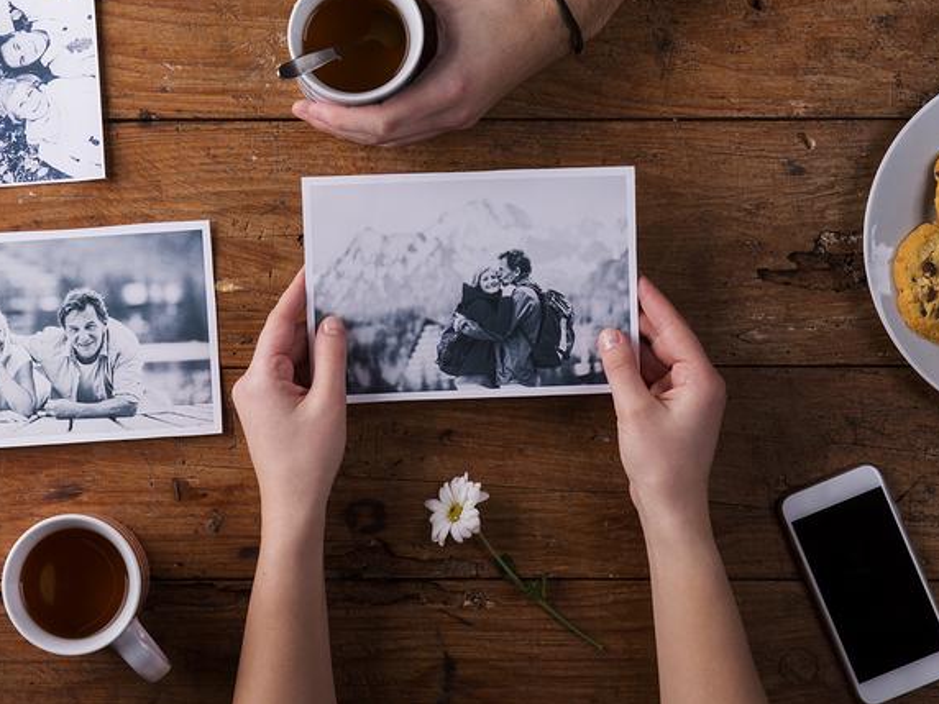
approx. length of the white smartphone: 13 cm
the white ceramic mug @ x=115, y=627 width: 8 cm
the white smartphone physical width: 6 cm
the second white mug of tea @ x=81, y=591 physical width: 9 cm
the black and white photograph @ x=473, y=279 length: 20 cm
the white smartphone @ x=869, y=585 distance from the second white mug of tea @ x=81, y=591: 46 cm
